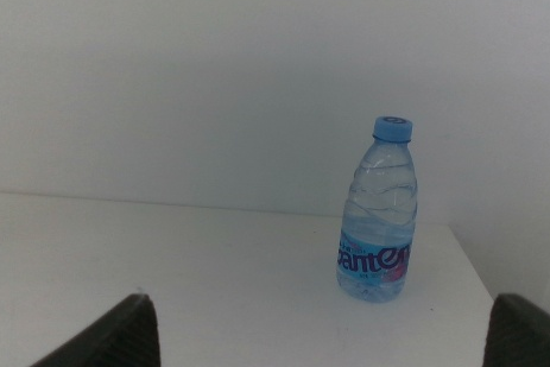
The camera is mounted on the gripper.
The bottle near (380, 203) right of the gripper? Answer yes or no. yes
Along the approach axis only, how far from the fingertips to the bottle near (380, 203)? Roughly 311 millimetres.
